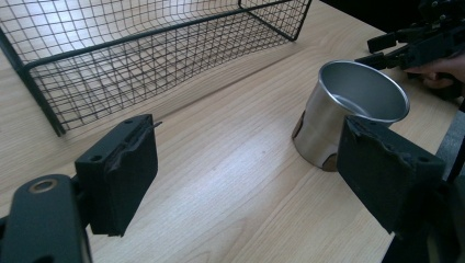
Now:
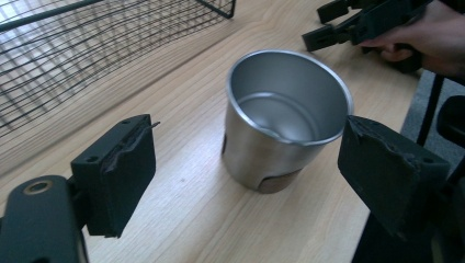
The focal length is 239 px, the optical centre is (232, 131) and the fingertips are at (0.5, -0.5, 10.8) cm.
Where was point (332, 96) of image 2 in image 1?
[391, 98]
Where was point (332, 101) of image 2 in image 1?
[391, 101]
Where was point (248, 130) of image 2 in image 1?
[333, 108]
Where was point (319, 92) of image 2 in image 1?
[379, 95]
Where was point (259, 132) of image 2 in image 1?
[344, 108]
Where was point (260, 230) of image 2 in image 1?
[323, 195]
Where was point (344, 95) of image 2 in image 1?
[402, 97]
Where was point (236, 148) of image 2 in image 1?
[314, 127]
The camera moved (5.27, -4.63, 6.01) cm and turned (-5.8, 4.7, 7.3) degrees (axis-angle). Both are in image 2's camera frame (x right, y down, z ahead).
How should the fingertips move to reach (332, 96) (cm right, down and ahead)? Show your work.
Same point in image 1: (391, 98)
Lens distortion: small
Corrected for the turn = (391, 98) rotated by (5.8, -4.7, -7.3) degrees = (361, 57)
Disparity in y = 57 - 96 = -39 px
Pixels from centre = 57 - 131 = -74 px
Depth = (focal length * move down - pixels from centre * move ahead) / disparity = (239 * (-4.63) - (-74) * 6.01) / (-39) = (-1106.57 - (-444.74)) / (-39) = -661.83 / (-39) = 17.0 cm
Right of the camera = (x - centre x) * depth / focal length = (332 - 232) * 17.0 / 239 = 7.1 cm
Down from the camera = (y - centre y) * depth / focal length = (96 - 131) * 17.0 / 239 = -2.5 cm
Offset = (right, down, depth) - fingertips = (7.1, -2.5, 17.0) - (0.5, -0.5, 10.8) = (6.6, -2.0, 6.2) cm
Is that point where the fingertips would close? no
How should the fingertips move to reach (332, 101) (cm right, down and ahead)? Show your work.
Same point in image 1: (391, 101)
Lens distortion: small
Corrected for the turn = (391, 101) rotated by (5.8, -4.7, -7.3) degrees = (361, 60)
Disparity in y = 60 - 101 = -41 px
Pixels from centre = 60 - 131 = -71 px
Depth = (focal length * move down - pixels from centre * move ahead) / disparity = (239 * (-4.63) - (-71) * 6.01) / (-41) = (-1106.57 - (-426.71)) / (-41) = -679.86 / (-41) = 16.6 cm
Right of the camera = (x - centre x) * depth / focal length = (332 - 232) * 16.6 / 239 = 6.9 cm
Down from the camera = (y - centre y) * depth / focal length = (101 - 131) * 16.6 / 239 = -2.1 cm
Offset = (right, down, depth) - fingertips = (6.9, -2.1, 16.6) - (0.5, -0.5, 10.8) = (6.4, -1.6, 5.8) cm
Is that point where the fingertips would close? no
